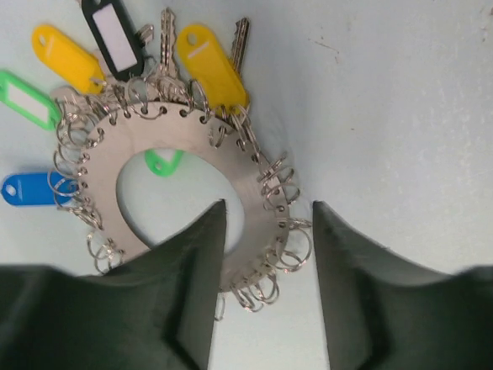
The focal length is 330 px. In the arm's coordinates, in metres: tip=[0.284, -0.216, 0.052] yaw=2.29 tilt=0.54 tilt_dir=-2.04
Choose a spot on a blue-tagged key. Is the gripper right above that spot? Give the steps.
Blue-tagged key: at (23, 189)
Spot straight below the gripper: (284, 175)
Offset right in the image ~ -0.179 m
Offset up in the image ~ -0.022 m
Image right, in the arm's axes = (cos(yaw), sin(yaw)) = (cos(2.29), sin(2.29)) = (-0.659, 0.752)
Image up, in the arm's axes = (-sin(yaw), cos(yaw)) = (-0.752, -0.659)
Move = offset right * image right + offset up * image up = -0.179 * (-0.659, 0.752) + (-0.022) * (-0.752, -0.659) = (0.135, -0.120) m
New position = tip + move = (0.284, -0.216) + (0.135, -0.120) = (0.419, -0.336) m
Length of the move = sqrt(0.135**2 + (-0.120)**2) = 0.181 m
Lined up (within 0.02 m)? 0.181 >= 0.02, so no
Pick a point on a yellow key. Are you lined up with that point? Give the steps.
Yellow key: at (77, 66)
Spot straight below the gripper: (284, 175)
Offset right in the image ~ -0.117 m
Offset up in the image ~ 0.059 m
Image right, in the arm's axes = (cos(yaw), sin(yaw)) = (cos(2.29), sin(2.29)) = (-0.659, 0.752)
Image up, in the arm's axes = (-sin(yaw), cos(yaw)) = (-0.752, -0.659)
Move = offset right * image right + offset up * image up = -0.117 * (-0.659, 0.752) + 0.059 * (-0.752, -0.659) = (0.033, -0.127) m
New position = tip + move = (0.284, -0.216) + (0.033, -0.127) = (0.317, -0.343) m
Length of the move = sqrt(0.033**2 + (-0.127)**2) = 0.131 m
Lined up (within 0.02 m)? 0.131 >= 0.02, so no
